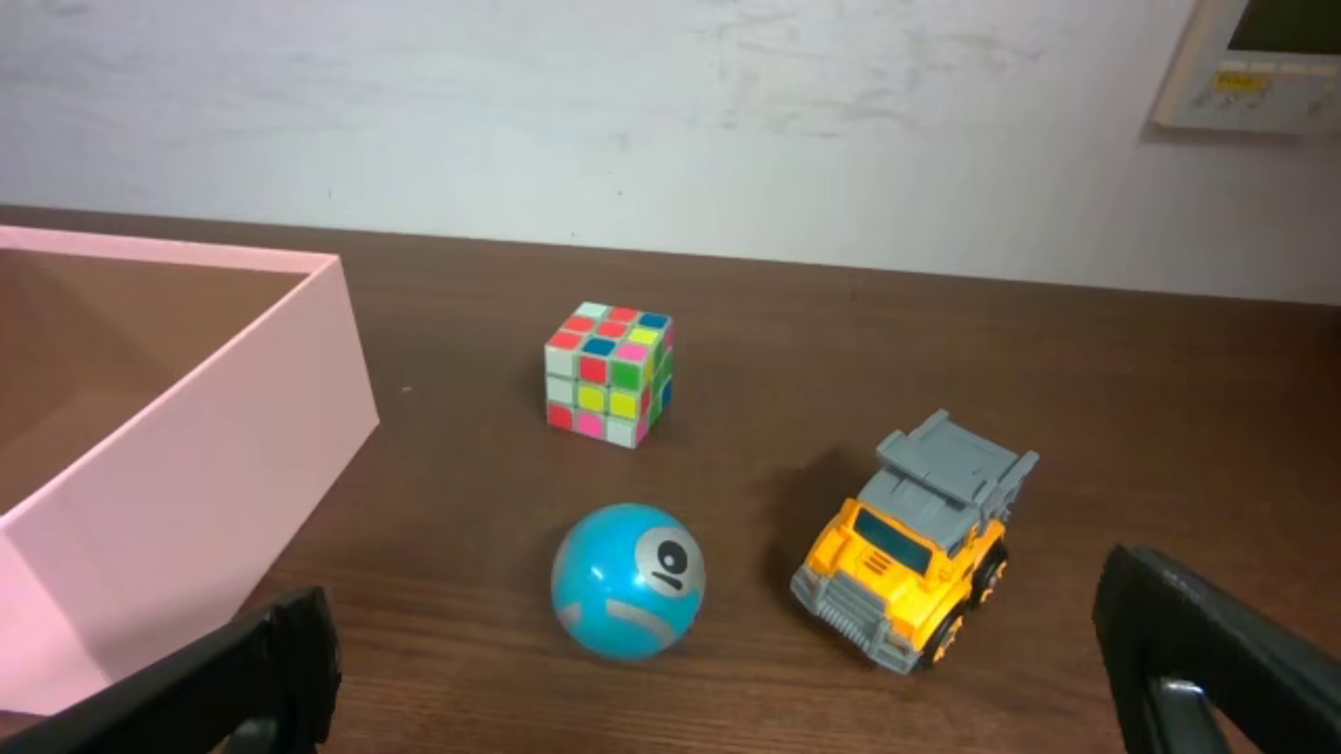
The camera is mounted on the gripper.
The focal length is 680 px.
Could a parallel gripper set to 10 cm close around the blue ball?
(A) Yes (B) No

A

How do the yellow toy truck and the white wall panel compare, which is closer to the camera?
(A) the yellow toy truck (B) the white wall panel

A

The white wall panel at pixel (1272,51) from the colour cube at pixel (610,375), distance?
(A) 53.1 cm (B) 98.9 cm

A

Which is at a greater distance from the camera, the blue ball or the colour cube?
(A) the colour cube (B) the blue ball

A

